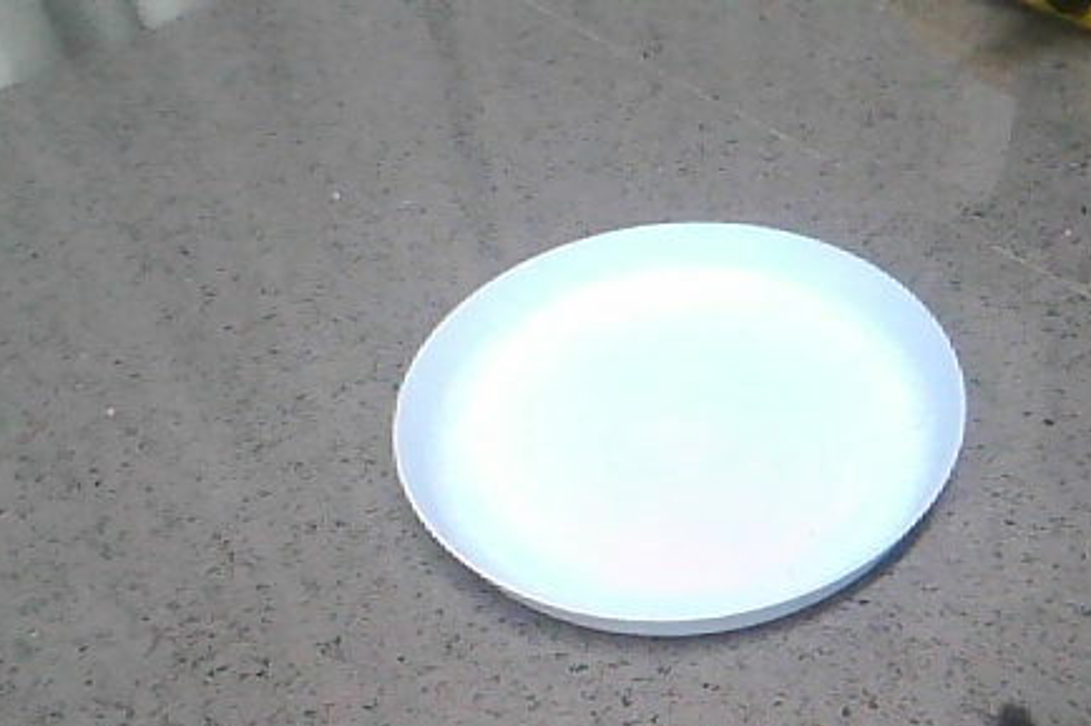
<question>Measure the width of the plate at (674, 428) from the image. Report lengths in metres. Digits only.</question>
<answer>0.180</answer>
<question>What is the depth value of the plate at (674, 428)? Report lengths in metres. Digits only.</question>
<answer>0.410</answer>
